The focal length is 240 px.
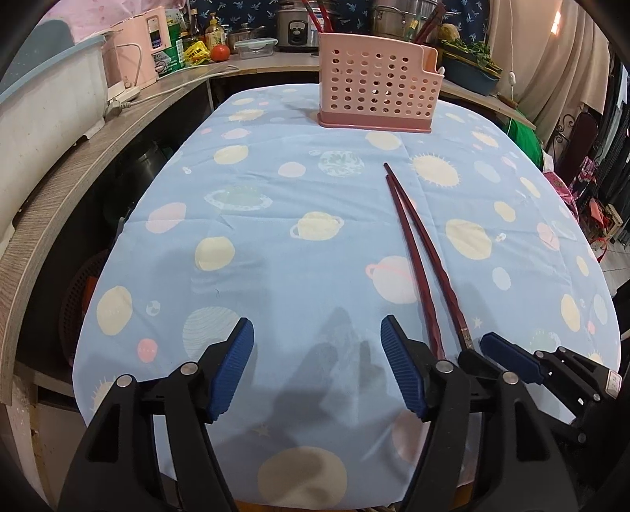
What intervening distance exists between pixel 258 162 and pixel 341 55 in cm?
18.2

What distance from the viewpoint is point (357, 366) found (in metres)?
0.138

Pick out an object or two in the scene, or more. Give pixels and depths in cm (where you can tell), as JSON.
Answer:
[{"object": "pink perforated utensil holder", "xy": [375, 94], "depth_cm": 27.6}, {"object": "pink appliance", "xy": [138, 47]}, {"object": "curved wooden counter", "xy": [79, 157]}, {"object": "white tub", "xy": [43, 98]}, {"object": "blue planet-print tablecloth", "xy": [275, 220], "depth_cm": 20.7}]

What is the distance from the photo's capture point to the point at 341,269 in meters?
0.179

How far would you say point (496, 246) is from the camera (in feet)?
0.637

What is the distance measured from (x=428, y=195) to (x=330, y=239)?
4.94 inches

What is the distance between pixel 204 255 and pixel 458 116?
0.565m

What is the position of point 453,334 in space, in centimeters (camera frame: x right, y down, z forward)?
(9.9, 5.7, 14.7)

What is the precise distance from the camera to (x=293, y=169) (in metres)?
0.252

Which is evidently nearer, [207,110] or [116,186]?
[116,186]

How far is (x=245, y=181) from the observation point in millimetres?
240

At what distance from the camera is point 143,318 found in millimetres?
150

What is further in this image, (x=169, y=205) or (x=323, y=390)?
(x=169, y=205)

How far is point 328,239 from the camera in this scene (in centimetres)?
19.6

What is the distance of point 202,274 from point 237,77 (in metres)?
0.658

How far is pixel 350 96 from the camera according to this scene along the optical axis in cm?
28.1

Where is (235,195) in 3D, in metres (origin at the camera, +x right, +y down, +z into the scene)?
(-0.080, -0.060, 0.228)

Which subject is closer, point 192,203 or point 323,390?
point 323,390
